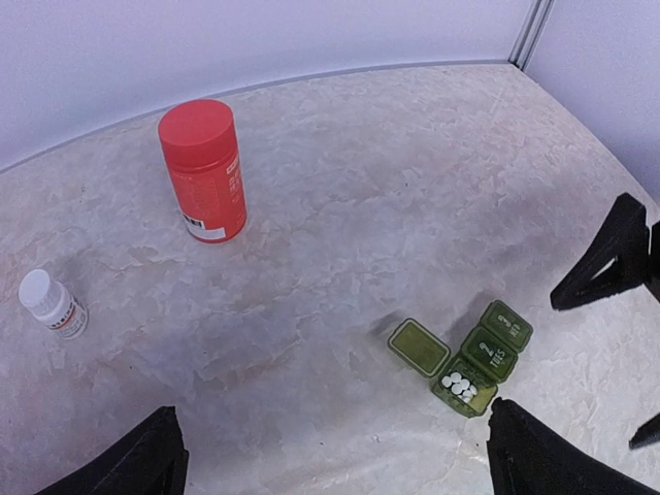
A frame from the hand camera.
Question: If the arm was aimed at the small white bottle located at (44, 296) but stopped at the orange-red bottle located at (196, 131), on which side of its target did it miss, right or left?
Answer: Right.

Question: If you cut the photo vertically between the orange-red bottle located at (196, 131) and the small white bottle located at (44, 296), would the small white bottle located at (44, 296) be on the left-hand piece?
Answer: Yes.

